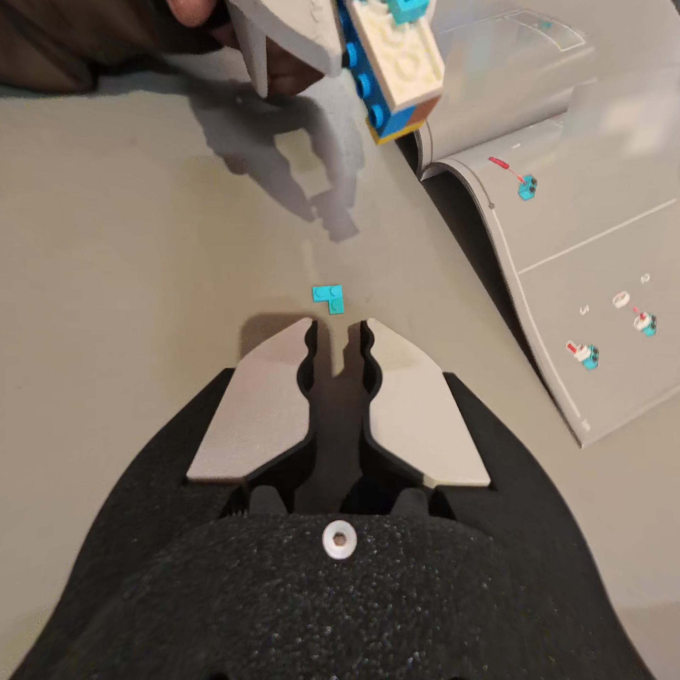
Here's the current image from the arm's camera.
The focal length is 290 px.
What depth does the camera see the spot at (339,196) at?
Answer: 0.175 m
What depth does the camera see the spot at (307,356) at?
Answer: 0.102 m
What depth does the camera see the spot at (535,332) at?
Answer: 0.153 m
